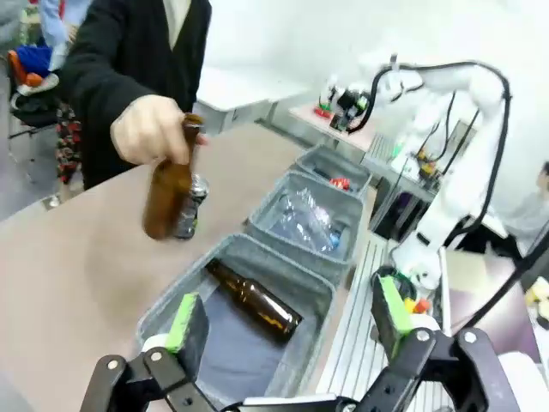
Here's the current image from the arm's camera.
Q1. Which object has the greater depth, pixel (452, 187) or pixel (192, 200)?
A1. pixel (452, 187)

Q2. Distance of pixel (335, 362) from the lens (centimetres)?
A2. 65.4 cm

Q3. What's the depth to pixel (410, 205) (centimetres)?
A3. 227.6 cm

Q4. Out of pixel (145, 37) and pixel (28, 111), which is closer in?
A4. pixel (145, 37)

